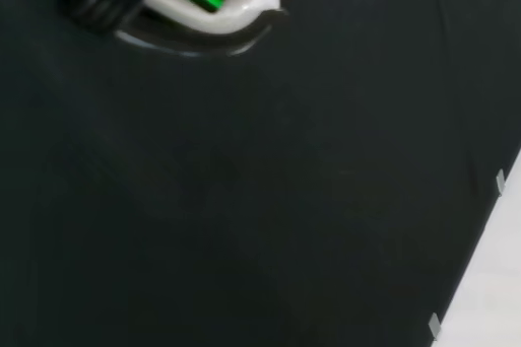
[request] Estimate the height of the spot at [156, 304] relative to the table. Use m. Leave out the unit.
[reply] 0.000
